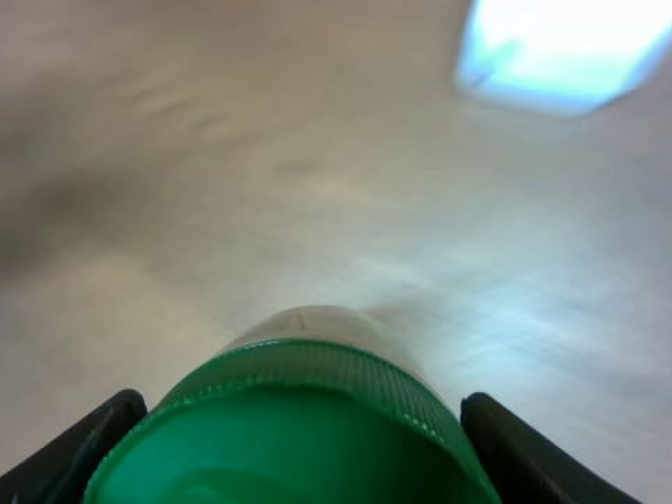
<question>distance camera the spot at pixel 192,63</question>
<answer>13.3in.</answer>
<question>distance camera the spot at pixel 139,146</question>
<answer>13.0in.</answer>
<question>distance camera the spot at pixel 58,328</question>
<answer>12.1in.</answer>
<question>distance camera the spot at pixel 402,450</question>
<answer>2.6in.</answer>
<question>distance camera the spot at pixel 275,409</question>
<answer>2.6in.</answer>
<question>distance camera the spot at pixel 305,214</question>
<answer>11.8in.</answer>
